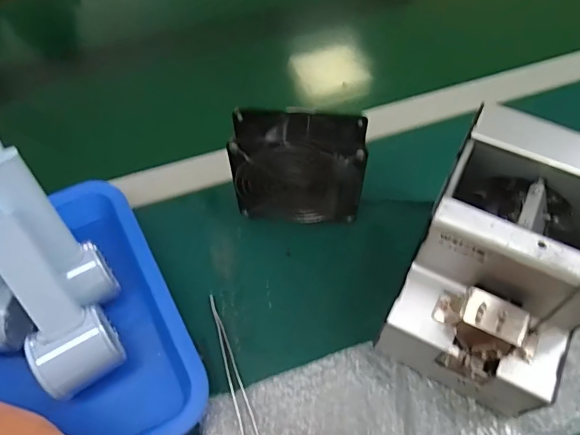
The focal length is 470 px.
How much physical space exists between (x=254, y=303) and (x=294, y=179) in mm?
120

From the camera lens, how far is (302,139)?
405mm

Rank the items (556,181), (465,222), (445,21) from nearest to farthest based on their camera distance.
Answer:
(465,222)
(556,181)
(445,21)

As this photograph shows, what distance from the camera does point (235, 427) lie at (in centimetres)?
38.8

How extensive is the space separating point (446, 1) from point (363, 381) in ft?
2.456

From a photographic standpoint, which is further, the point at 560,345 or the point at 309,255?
the point at 309,255

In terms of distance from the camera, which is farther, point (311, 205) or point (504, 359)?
point (311, 205)

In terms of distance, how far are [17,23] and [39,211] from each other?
78.0 cm

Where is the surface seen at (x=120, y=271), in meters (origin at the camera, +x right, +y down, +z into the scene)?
(-0.159, 0.051, 0.447)

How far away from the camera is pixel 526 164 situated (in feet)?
1.166

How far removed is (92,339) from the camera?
0.374 m

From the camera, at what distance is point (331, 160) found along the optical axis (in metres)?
0.419

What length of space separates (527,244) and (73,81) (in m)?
0.947

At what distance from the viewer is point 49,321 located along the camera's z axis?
377 mm

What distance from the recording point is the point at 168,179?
0.531m

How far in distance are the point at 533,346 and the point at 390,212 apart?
19.1 centimetres

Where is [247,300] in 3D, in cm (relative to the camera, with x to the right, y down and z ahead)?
(-4.0, 7.8, 44.0)

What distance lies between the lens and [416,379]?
40.0cm

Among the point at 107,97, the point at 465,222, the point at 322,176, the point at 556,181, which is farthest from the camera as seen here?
the point at 107,97

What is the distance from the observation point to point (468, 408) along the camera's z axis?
388 millimetres

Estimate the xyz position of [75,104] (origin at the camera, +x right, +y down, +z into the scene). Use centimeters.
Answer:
(-44.1, -23.1, 98.0)

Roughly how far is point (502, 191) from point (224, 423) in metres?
0.298

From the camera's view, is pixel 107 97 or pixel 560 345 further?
pixel 107 97
